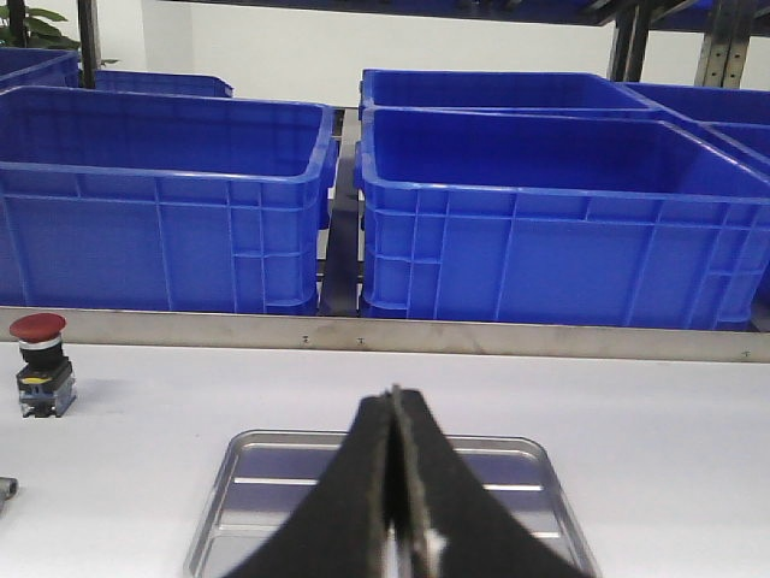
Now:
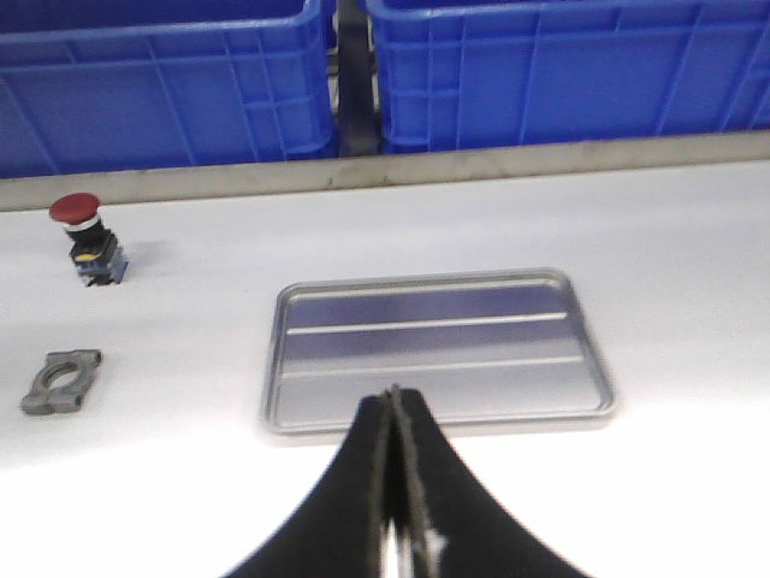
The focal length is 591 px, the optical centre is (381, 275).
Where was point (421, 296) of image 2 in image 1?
hidden
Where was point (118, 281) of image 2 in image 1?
[59, 414]
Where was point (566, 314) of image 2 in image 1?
[541, 488]
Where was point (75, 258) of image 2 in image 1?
[21, 380]
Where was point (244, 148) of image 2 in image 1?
[225, 298]
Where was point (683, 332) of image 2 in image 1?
[668, 518]
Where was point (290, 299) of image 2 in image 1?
[243, 446]
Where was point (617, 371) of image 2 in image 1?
[599, 553]
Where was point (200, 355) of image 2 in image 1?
[130, 497]
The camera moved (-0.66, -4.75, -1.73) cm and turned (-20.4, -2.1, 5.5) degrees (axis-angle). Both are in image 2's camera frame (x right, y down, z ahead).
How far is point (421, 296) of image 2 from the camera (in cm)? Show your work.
Match in image 1: hidden, so can't triangulate
Depth ≈ 48.2 cm
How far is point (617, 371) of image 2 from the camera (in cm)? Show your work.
Match in image 1: (599, 553)
Lens distortion: small
Without the rotation = (599, 553) rotated by (20.4, 2.1, -5.5) degrees = (618, 306)
Disparity in y = 306 − 371 = -65 px
Pixels from centre = 306 − 275 = 31 px
Depth = (focal length × move down − pixels from centre × move ahead) / disparity = (591 × (-4.75) − 31 × (-1.73)) / (-65) = (-2807.25 − (-53.63)) / (-65) = -2753.62 / (-65) = 42.4 cm
